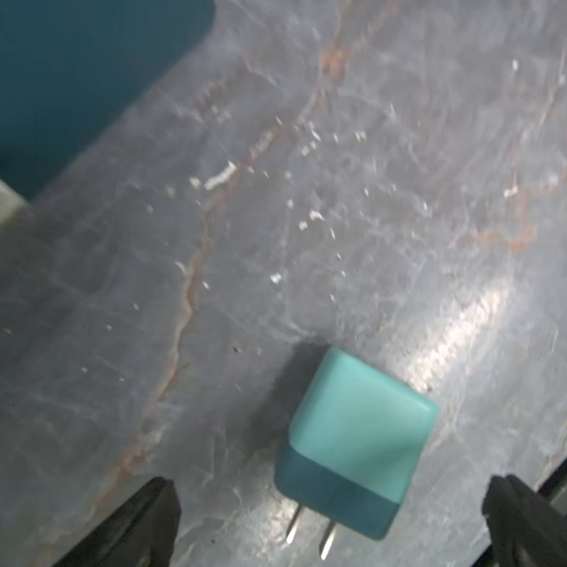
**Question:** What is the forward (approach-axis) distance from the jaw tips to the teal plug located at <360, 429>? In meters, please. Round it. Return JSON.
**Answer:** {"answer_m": 0.02}

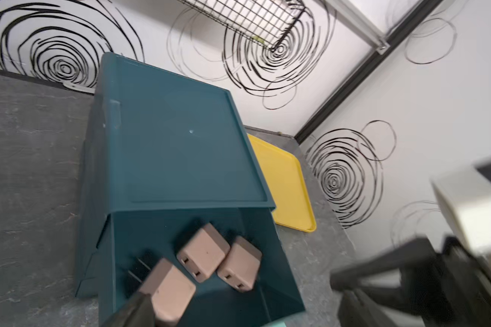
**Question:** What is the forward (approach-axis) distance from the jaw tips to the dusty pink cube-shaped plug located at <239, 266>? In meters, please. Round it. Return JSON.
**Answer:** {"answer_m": 0.14}

